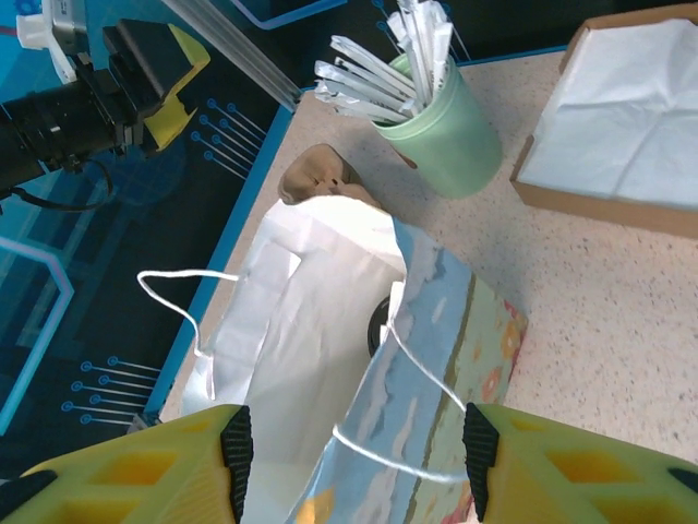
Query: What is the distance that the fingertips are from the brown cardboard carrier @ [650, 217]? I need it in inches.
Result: 15.9 inches.
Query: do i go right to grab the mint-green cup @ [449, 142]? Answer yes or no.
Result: yes
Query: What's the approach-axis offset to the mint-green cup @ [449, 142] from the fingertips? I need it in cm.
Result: 41.1 centimeters in the pointing direction.
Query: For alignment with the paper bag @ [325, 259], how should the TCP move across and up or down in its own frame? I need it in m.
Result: Move the gripper 0.025 meters left and 0.092 meters down.
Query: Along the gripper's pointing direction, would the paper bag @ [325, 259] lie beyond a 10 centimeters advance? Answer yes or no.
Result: yes
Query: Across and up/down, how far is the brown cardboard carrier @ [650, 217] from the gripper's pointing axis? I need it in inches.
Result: You'd move 10.6 inches right and 2.3 inches down.
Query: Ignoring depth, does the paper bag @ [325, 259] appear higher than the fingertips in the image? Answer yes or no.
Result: Yes.
